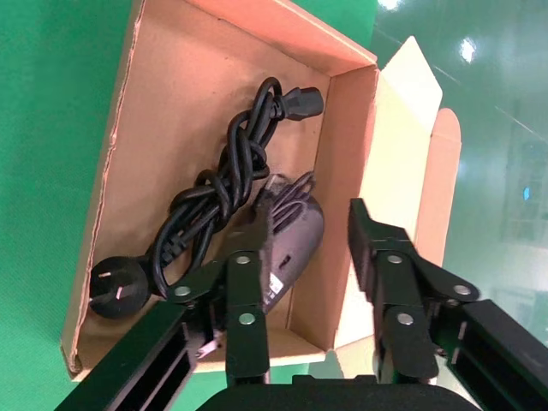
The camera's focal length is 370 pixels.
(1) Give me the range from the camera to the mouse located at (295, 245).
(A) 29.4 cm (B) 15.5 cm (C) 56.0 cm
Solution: (A)
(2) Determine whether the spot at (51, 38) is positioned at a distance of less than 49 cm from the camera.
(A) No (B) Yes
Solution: (B)
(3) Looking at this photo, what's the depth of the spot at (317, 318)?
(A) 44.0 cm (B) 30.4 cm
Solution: (B)
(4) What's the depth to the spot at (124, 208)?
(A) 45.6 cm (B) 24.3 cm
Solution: (B)
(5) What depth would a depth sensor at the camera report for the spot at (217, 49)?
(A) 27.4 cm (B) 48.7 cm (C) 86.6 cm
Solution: (A)
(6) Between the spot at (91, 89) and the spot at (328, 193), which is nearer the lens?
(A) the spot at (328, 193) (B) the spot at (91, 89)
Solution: (B)
